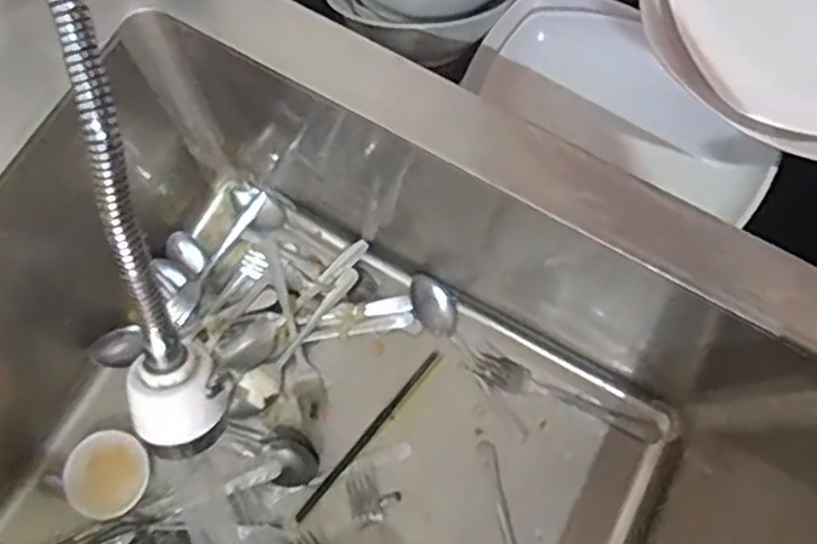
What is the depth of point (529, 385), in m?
0.68
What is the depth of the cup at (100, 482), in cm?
65.5
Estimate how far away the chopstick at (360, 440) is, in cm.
67.9
